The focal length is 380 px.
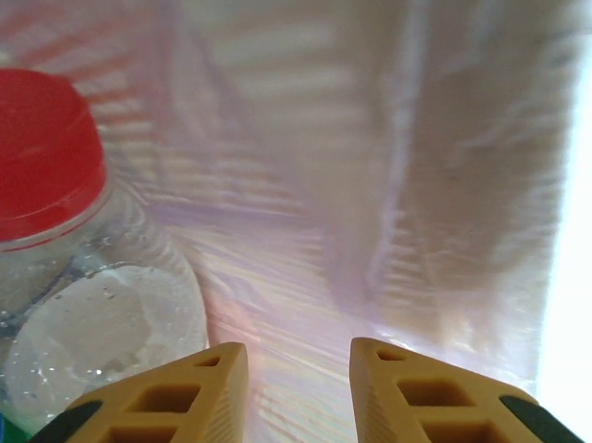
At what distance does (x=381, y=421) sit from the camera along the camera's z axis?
0.203 ft

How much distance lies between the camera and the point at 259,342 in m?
0.150

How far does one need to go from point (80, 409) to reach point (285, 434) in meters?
0.123

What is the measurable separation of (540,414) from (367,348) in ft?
0.109

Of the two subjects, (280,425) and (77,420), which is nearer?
(77,420)

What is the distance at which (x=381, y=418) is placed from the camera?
0.062m

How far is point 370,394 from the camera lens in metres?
0.069

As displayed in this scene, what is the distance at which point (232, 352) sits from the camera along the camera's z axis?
0.271 feet

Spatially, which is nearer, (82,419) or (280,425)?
(82,419)

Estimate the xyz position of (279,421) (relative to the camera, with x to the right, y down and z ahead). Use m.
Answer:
(-0.007, 0.089, 0.165)

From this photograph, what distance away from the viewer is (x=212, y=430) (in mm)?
60

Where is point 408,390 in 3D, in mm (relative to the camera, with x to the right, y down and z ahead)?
(21, 32, 71)

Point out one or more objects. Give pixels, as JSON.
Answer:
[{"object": "pink liner", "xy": [371, 161]}, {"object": "clear red-capped bottle", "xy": [47, 154]}]

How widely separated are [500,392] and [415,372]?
0.047 ft

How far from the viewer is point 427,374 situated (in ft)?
0.234

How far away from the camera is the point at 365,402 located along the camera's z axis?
2.92 inches
